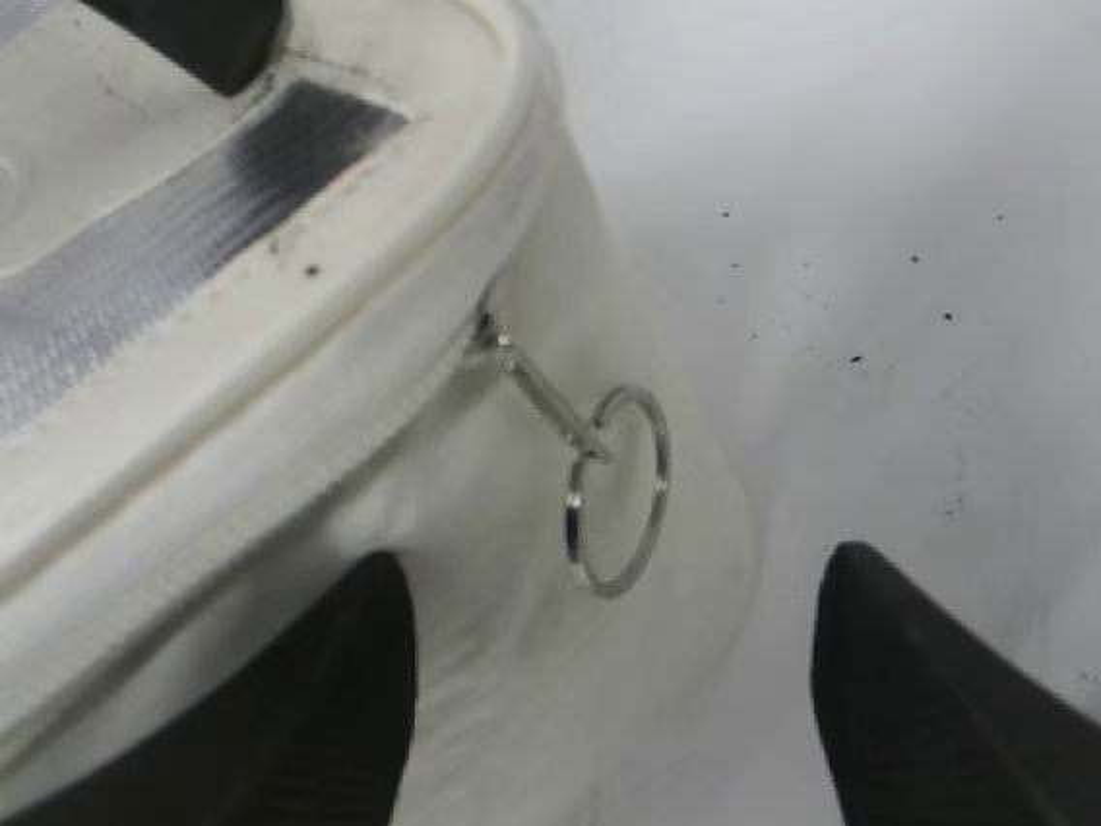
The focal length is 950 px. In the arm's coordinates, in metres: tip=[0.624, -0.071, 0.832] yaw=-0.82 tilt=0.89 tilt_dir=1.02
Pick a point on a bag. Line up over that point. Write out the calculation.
Bag: pixel (218, 444)
Going straight down, the gripper lands at: (704, 691)
Error right in the image ≈ -0.026 m
Error up in the image ≈ 0.010 m
Image right, in the arm's axes = (cos(yaw), sin(yaw)) = (cos(-0.82), sin(-0.82)) = (0.682, -0.731)
Image up, in the arm's axes = (-sin(yaw), cos(yaw)) = (0.731, 0.682)
Move = error right × image right + error up × image up = -0.026 × (0.682, -0.731) + 0.010 × (0.731, 0.682) = (-0.010, 0.026) m
New position = tip + move = (0.624, -0.071) + (-0.010, 0.026) = (0.614, -0.045) m
Distance to move = √((-0.010)² + 0.026²) = 0.028 m
Lined up already (within 0.02 m)? 0.028 ≥ 0.02, so no
